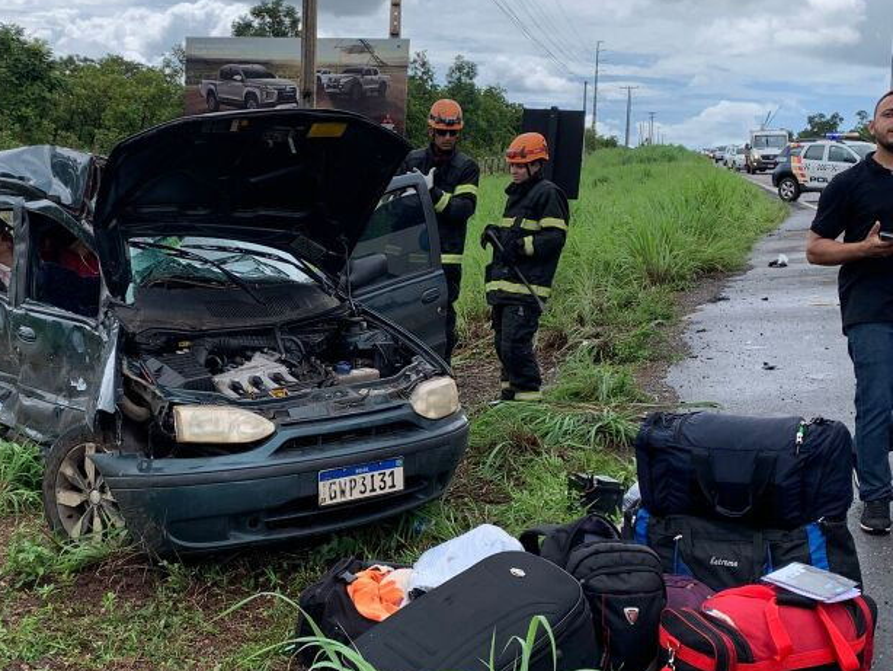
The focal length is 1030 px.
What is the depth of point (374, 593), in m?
3.537
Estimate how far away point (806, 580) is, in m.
3.230
